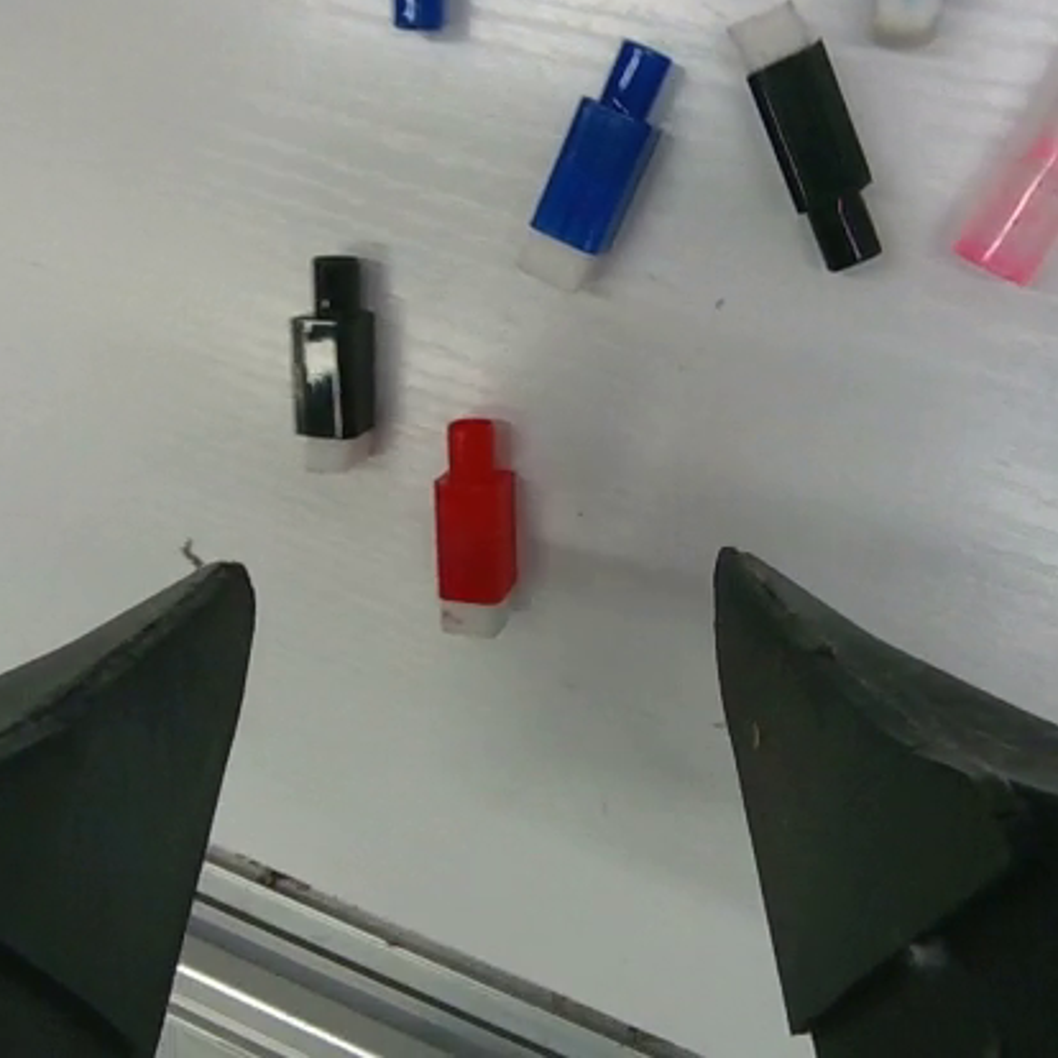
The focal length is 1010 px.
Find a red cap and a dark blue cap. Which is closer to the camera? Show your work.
Red cap: at (479, 489), depth: about 18.4 cm
Dark blue cap: at (609, 139), depth: about 16.0 cm
Comparison: 16.0 < 18.4
Closer: dark blue cap
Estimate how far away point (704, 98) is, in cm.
16.4
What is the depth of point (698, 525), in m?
0.18
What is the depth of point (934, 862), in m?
0.07
